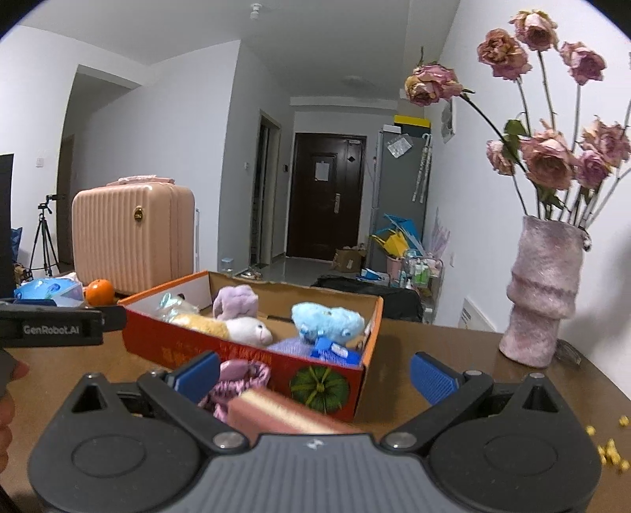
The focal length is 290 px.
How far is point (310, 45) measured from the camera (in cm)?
236.2

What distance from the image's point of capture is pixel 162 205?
1.589ft

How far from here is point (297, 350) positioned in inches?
13.07

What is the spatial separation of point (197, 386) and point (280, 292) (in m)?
0.404

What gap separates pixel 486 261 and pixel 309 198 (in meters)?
3.920

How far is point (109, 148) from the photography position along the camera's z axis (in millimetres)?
2741

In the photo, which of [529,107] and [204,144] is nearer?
[529,107]

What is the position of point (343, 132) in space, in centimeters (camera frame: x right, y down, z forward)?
(44.1, -248.1, 431.4)

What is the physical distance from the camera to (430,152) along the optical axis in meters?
2.584

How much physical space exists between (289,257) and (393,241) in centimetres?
271.2

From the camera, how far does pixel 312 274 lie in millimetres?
4016

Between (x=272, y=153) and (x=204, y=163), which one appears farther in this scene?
(x=272, y=153)

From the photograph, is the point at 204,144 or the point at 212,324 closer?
the point at 212,324

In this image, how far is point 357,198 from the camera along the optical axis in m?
4.600

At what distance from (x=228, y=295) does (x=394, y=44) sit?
312.8 centimetres

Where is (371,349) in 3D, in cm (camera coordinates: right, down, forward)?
(5.5, 6.4, 28.8)

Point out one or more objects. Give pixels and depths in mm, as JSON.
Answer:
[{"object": "purple plush", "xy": [235, 302], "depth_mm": 392}, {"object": "light blue plush", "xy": [327, 322], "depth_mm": 340}, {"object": "red cardboard box", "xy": [245, 361], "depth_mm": 264}, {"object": "pink ribbed case", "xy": [132, 237], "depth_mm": 485}]

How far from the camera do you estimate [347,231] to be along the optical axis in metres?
4.767
